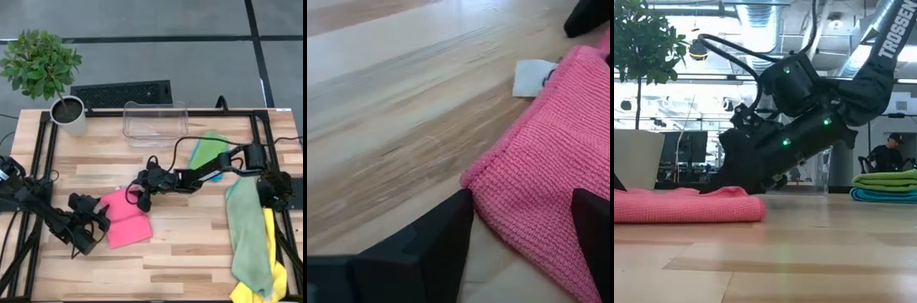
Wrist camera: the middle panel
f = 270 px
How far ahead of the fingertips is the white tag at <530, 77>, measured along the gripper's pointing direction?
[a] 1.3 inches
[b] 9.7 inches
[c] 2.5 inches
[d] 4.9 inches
[c]

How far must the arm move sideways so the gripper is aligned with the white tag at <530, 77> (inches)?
right by 0.4 inches

